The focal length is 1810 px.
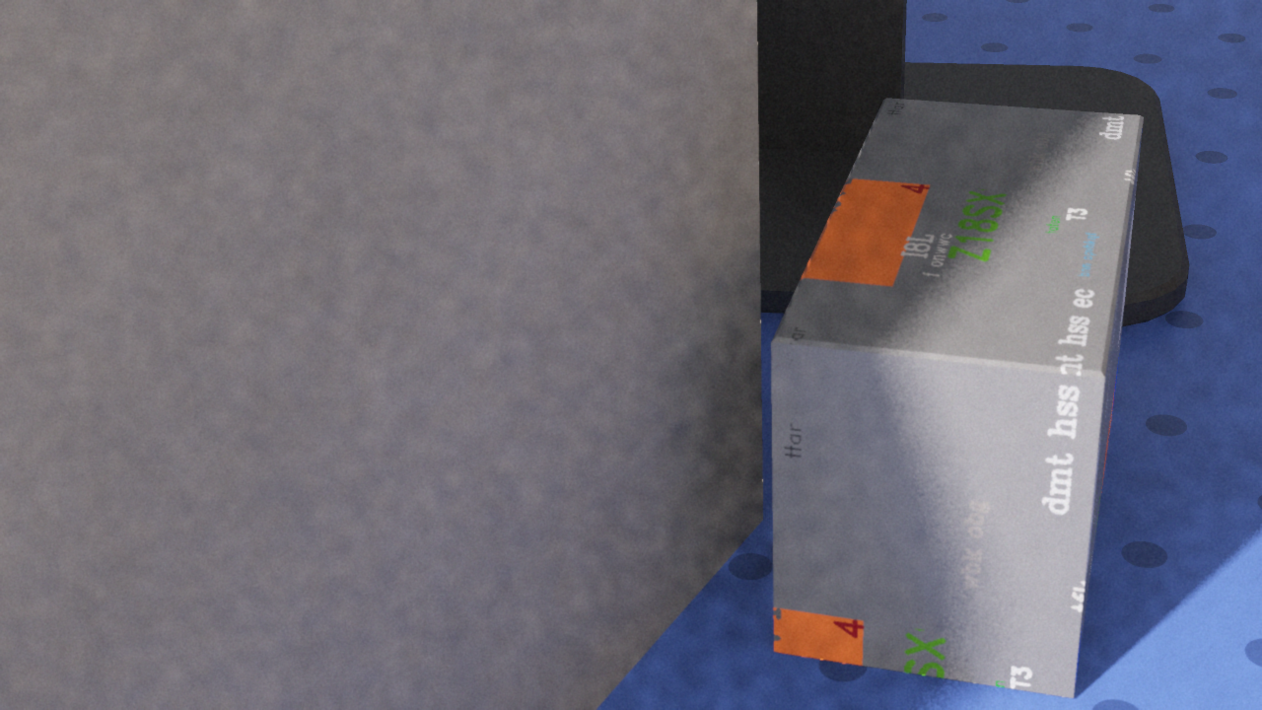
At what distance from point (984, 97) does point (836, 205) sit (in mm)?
235

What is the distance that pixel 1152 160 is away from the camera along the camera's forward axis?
55.1 cm

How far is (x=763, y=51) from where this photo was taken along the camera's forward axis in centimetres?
55.6

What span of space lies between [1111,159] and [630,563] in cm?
14.0

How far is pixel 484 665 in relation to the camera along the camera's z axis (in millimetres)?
319

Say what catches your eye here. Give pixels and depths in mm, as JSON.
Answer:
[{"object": "box", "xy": [953, 394], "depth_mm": 331}]

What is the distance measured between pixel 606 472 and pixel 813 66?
0.247m

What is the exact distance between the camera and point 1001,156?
40.2 cm

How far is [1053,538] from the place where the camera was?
34.0 centimetres

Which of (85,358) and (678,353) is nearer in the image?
(85,358)

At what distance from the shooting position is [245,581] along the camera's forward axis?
25.5cm

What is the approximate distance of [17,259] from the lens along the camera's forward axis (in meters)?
0.206

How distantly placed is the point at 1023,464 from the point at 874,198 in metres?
0.078

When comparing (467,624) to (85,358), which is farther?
(467,624)

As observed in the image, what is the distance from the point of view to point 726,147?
356 mm

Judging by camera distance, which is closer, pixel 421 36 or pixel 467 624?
pixel 421 36

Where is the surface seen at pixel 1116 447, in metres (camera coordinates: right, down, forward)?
(0.117, 0.022, 0.435)

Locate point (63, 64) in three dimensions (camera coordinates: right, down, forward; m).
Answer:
(-0.064, -0.033, 0.205)
